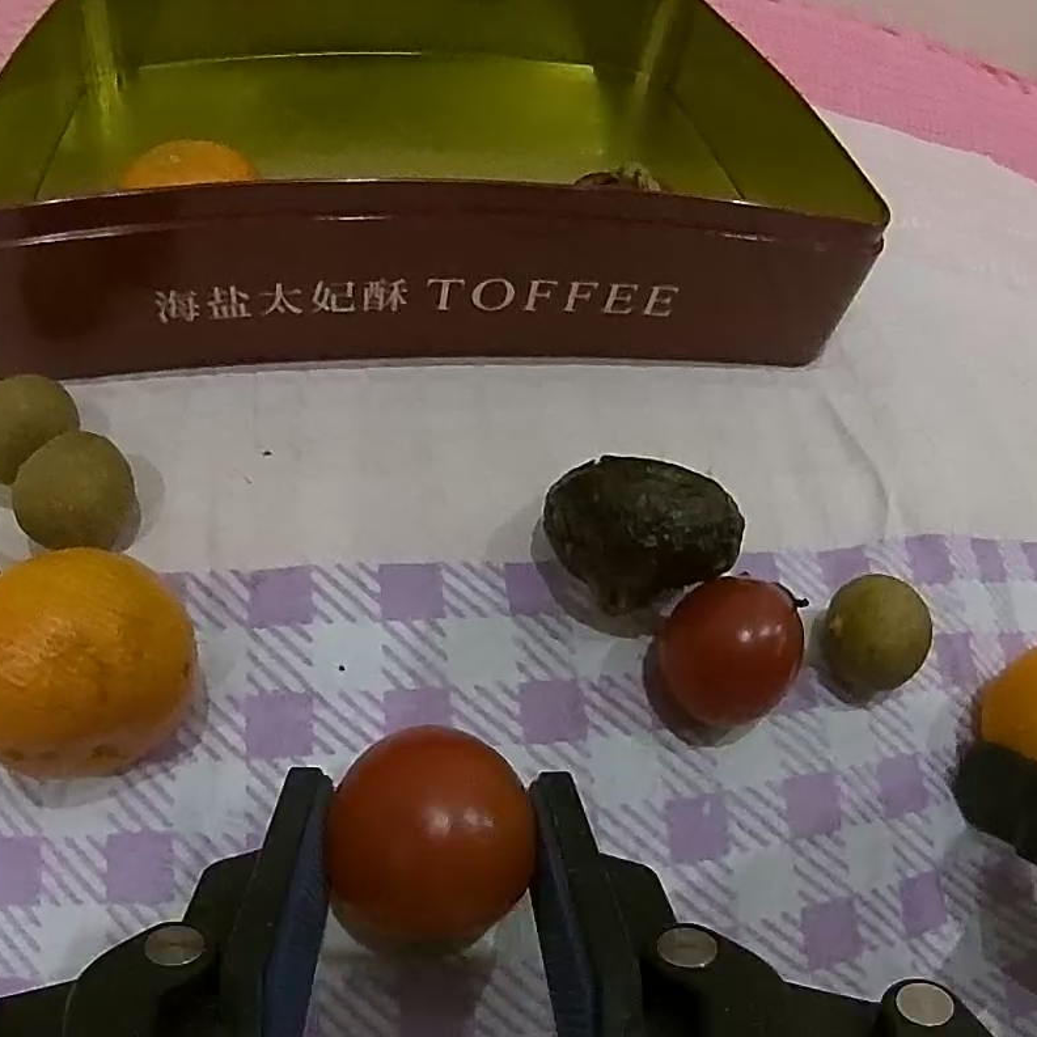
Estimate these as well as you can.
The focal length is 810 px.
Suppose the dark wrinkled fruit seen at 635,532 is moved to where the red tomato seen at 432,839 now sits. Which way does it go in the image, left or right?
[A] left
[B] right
[A]
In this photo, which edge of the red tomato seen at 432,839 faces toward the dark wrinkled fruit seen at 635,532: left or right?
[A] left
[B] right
[B]
